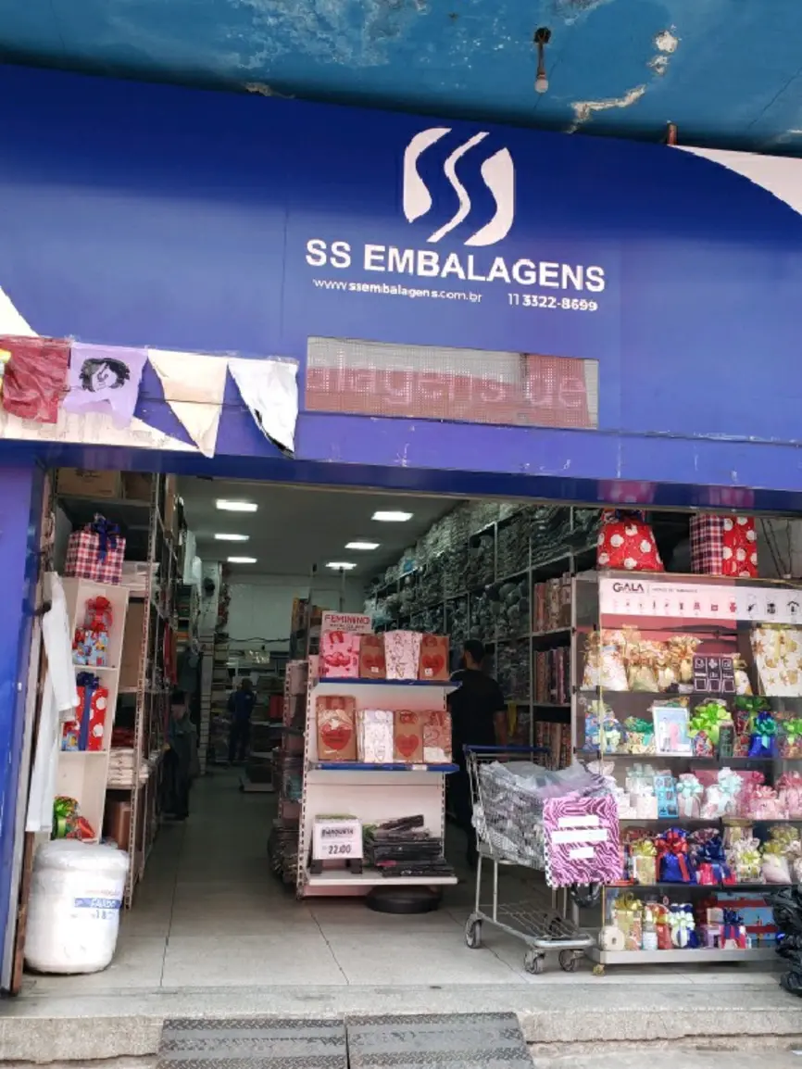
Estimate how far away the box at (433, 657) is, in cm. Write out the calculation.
Edge pixels: (435, 634), (433, 681)
True size ≈ 30.9 cm
Size in the image = sqrt((435 - 433)^2 + (681 - 634)^2) = 47 px
Focal length ≈ 800 px
Distance from the camera = focal length * true size / size in the image = 800 * 30.9 / 47 = 526.0 cm
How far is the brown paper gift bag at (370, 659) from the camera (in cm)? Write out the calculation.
Edge pixels: (371, 634), (372, 679)
True size ≈ 27.4 cm
Size in the image = sqrt((372 - 371)^2 + (679 - 634)^2) = 45 px
Distance from the camera = focal length * true size / size in the image = 800 * 27.4 / 45 = 487.1 cm
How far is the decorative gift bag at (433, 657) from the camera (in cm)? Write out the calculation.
Edge pixels: (435, 634), (433, 681)
True size ≈ 31.0 cm
Size in the image = sqrt((435 - 433)^2 + (681 - 634)^2) = 47 px
Distance from the camera = focal length * true size / size in the image = 800 * 31.0 / 47 = 527.7 cm
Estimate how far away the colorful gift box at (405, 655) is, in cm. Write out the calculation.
Edge pixels: (403, 630), (403, 681)
True size ≈ 33.3 cm
Size in the image = 681 - 630 = 51 px
Distance from the camera = focal length * true size / size in the image = 800 * 33.3 / 51 = 522.4 cm
